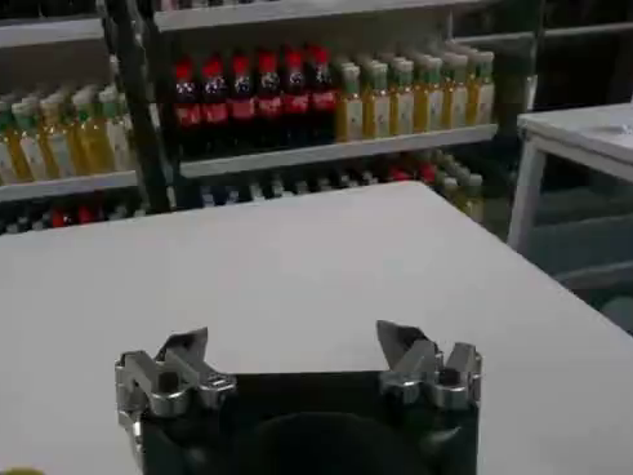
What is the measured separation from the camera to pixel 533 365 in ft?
1.135

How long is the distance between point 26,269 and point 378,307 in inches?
17.40

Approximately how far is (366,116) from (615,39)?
1.521m

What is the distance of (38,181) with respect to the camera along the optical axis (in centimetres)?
105.9

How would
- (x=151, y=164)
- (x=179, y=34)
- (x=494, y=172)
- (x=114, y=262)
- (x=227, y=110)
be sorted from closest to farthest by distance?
(x=114, y=262), (x=151, y=164), (x=227, y=110), (x=179, y=34), (x=494, y=172)

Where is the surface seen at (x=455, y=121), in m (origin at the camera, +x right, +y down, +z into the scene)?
(0.383, -0.319, 1.219)

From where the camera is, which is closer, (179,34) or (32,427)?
(32,427)

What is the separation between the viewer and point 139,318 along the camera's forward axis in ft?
1.375

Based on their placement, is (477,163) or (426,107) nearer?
(426,107)

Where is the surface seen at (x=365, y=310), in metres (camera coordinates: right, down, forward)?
(0.047, 0.071, 0.419)

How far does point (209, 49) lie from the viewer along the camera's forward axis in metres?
1.270

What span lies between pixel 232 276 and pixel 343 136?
2.570ft

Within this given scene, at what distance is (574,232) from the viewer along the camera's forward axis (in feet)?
7.155

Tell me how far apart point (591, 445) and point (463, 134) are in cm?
104.8

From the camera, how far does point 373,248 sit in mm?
530

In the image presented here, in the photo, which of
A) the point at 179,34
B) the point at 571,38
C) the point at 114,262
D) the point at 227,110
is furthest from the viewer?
the point at 571,38

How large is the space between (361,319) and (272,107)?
0.828m

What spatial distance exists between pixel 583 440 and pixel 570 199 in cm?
243.9

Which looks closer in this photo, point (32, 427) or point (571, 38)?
point (32, 427)

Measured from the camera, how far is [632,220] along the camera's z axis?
2.281m

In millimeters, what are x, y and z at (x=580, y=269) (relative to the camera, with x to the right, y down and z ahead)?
(1131, 136, 1906)

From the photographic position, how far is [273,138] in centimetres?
115.5

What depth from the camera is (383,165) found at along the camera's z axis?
4.554 ft
